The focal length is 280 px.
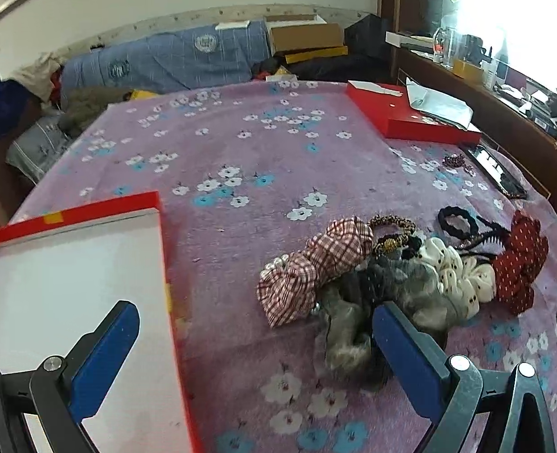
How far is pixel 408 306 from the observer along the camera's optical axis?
0.532 ft

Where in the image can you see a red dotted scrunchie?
(522, 265)

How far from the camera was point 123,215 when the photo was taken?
0.273 m

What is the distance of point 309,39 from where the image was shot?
1.082 metres

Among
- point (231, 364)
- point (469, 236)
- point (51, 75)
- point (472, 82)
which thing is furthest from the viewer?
point (51, 75)

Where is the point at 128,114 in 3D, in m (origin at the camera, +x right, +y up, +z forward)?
(-0.326, 0.248, 0.511)

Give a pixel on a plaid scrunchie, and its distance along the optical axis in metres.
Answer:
[317,269], 0.177 metres

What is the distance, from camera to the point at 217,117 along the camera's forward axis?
1.562 feet

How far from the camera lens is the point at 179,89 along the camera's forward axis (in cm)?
136.9

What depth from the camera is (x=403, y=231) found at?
0.265m

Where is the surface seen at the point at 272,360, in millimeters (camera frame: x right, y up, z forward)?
(-3, -96, 183)

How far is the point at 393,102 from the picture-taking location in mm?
476

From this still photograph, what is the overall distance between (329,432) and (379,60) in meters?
1.534

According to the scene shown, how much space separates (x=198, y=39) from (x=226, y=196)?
57.73 inches

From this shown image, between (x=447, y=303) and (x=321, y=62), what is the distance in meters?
1.261

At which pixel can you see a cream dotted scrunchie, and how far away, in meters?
(461, 278), 0.202 meters

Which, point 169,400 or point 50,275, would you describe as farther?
point 50,275

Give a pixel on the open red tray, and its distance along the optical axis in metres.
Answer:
(68, 217), 0.246 metres

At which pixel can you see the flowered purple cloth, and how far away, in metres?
[241, 138], 0.414 metres

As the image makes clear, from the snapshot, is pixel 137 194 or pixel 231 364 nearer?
pixel 231 364

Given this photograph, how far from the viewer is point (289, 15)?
135.2 cm

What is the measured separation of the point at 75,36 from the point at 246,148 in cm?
208.7
